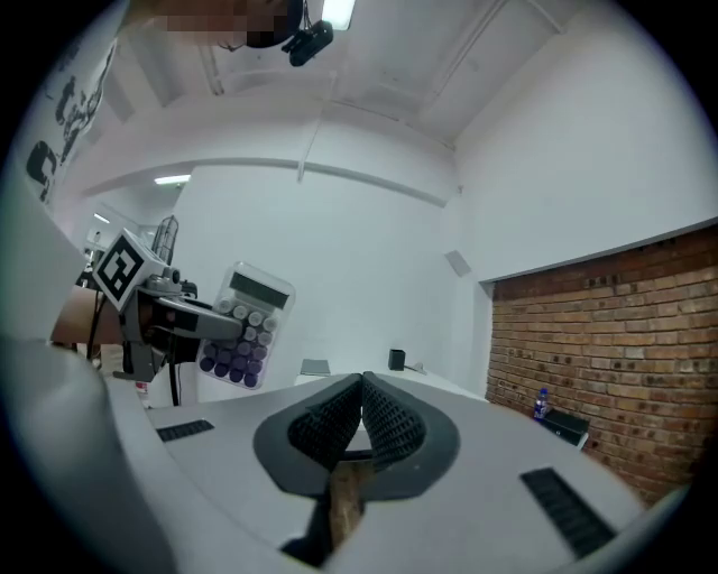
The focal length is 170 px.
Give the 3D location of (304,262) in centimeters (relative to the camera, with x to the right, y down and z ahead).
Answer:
(-40.0, -16.3, 116.8)

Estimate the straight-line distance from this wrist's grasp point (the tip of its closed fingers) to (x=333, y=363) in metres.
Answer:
1.12

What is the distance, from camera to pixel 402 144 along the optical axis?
1505 millimetres

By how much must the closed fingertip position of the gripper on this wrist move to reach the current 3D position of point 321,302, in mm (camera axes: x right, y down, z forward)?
(-265, 61, 1046)

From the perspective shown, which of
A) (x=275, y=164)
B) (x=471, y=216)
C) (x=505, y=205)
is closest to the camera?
(x=505, y=205)

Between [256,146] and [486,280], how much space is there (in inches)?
93.50

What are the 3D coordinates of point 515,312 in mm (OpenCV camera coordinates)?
(1215, 208, 1048)

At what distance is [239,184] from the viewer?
1.14 m

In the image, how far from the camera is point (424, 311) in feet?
4.32

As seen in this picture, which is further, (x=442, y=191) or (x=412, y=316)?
(x=442, y=191)

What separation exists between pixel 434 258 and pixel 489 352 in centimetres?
96.8

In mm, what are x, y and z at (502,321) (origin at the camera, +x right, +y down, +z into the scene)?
(1177, 296, 1155)

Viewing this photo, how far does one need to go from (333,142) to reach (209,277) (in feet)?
5.21

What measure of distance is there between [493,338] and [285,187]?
2171 millimetres

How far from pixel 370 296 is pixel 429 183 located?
51.02 inches

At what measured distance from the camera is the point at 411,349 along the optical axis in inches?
48.90

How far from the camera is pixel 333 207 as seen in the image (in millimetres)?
1284

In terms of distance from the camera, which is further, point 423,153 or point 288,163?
point 423,153

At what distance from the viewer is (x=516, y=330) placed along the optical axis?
1.01m

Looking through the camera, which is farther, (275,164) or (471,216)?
(471,216)

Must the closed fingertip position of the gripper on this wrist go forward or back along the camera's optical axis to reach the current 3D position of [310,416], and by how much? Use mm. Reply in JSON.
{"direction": "back", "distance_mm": 46}

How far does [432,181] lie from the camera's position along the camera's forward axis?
1503 millimetres

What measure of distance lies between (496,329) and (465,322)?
0.29 meters

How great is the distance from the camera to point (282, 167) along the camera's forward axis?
1.24 m

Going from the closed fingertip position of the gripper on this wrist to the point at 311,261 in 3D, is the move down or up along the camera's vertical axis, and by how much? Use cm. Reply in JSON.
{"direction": "up", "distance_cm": 22.5}

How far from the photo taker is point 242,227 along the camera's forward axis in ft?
3.62

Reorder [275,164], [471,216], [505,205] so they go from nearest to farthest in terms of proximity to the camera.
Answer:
[505,205] < [275,164] < [471,216]
